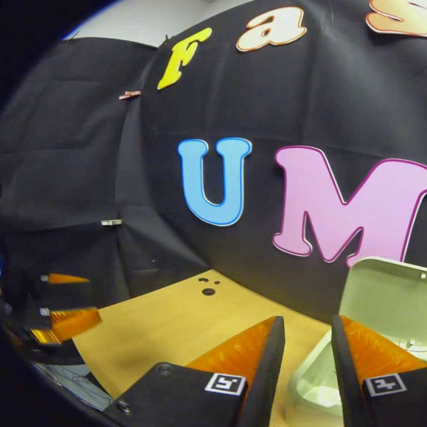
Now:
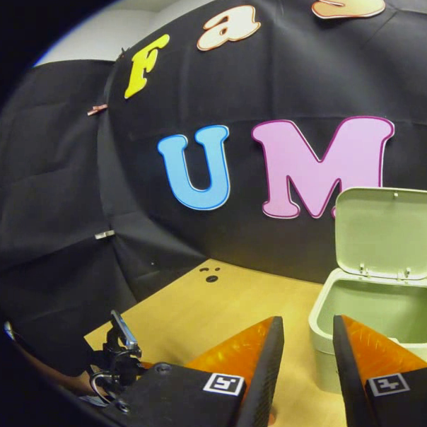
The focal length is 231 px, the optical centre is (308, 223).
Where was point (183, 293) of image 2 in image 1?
[176, 299]
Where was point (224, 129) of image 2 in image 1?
[247, 144]
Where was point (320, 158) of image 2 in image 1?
[345, 199]
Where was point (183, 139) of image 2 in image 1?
[204, 145]
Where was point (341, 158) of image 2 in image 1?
[369, 205]
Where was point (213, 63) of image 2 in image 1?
[249, 68]
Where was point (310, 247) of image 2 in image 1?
[315, 288]
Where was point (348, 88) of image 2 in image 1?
[392, 122]
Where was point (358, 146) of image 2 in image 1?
[391, 195]
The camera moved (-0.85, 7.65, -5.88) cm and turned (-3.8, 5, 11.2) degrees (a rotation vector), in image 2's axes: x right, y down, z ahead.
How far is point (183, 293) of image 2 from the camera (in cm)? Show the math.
Same point in image 1: (176, 299)
Lens distortion: too large to triangulate
Estimated depth ≈ 74.1 cm
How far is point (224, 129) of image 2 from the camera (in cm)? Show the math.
Same point in image 1: (247, 144)
Lens distortion: too large to triangulate
Estimated depth ≈ 56.6 cm
